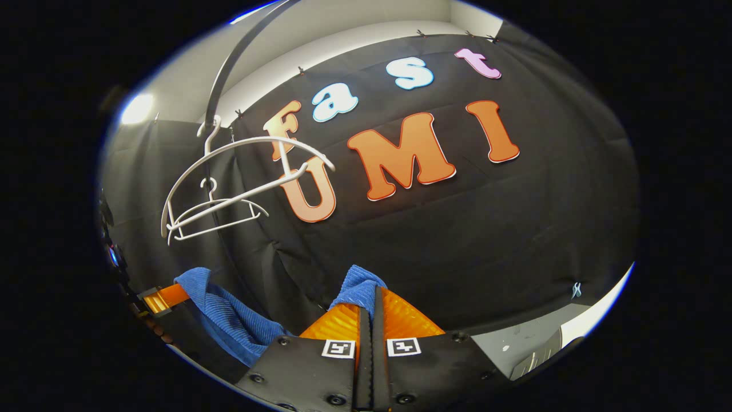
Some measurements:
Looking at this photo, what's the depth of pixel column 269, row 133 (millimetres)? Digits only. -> 856
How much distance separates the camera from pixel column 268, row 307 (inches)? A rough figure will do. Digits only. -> 31
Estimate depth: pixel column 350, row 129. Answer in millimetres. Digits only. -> 728
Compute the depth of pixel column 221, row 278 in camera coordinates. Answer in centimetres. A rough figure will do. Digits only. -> 63
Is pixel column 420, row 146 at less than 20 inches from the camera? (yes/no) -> No
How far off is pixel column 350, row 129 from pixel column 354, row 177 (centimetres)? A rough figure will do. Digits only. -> 24
